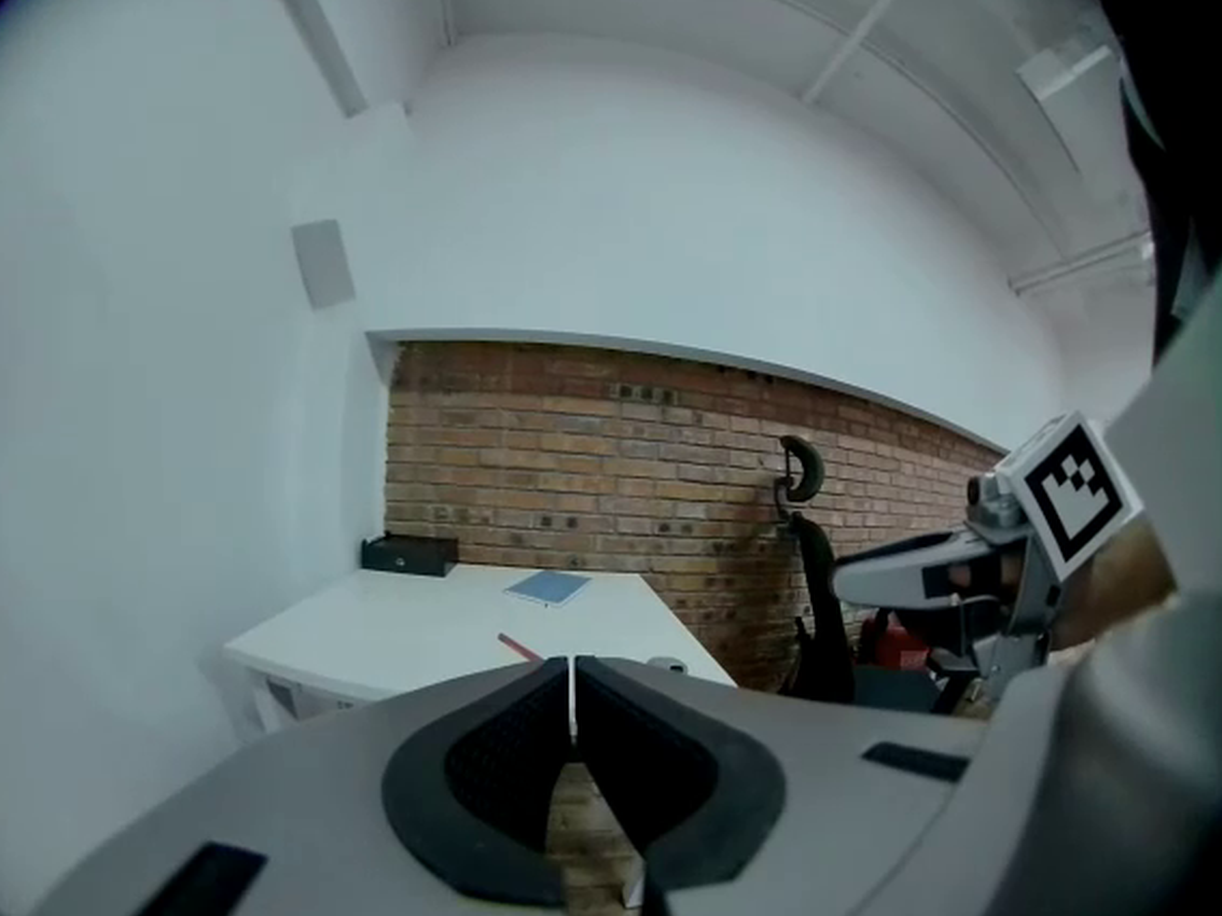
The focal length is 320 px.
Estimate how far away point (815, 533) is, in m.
0.62
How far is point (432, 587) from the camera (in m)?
0.75
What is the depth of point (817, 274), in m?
0.81
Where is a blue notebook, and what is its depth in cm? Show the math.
Pixel: (552, 589)
Endpoints: (507, 588), (580, 588)
Size in pixels = 580 - 507 = 73 px
True size ≈ 18.5 cm
Depth = focal length * true size / size in pixels = 320 * 18.5 / 73 = 81.1 cm
